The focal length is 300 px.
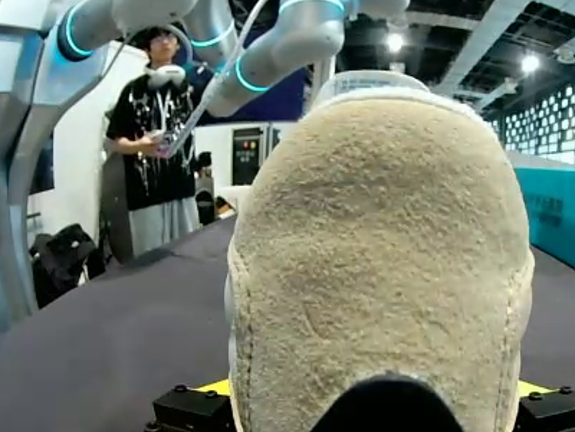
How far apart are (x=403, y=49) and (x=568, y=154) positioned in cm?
426.5

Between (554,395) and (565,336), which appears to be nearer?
(554,395)

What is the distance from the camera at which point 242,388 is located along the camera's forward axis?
0.187 ft

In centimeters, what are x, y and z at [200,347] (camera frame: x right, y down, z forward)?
(-6.3, 8.4, 18.5)

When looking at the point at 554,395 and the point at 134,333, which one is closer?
the point at 554,395

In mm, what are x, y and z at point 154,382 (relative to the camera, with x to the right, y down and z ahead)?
(-86, 90, 148)

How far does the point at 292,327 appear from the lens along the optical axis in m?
0.054

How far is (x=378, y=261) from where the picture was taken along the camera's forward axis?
2.03 inches

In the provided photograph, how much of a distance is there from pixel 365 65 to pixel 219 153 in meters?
4.156

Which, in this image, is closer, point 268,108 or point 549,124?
point 268,108

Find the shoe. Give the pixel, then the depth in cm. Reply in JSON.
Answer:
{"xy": [384, 284], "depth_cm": 5.1}

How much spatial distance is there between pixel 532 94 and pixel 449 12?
10.430ft

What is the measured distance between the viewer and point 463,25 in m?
3.957

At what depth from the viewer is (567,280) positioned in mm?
234

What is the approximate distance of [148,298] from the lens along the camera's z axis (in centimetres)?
27.1

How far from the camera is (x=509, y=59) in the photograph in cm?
454.7

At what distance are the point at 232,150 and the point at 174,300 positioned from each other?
4496 mm

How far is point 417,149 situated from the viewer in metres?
0.052
